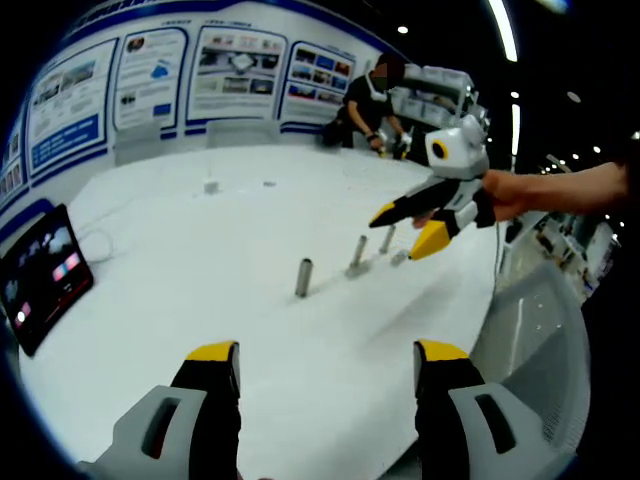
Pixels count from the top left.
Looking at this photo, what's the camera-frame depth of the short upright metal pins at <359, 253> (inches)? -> 12.5
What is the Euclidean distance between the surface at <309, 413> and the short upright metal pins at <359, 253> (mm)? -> 230
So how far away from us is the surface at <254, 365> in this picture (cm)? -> 18.0
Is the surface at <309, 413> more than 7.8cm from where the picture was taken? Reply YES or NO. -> YES
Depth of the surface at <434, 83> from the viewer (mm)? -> 1671
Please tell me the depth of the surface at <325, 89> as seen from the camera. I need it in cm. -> 209.6
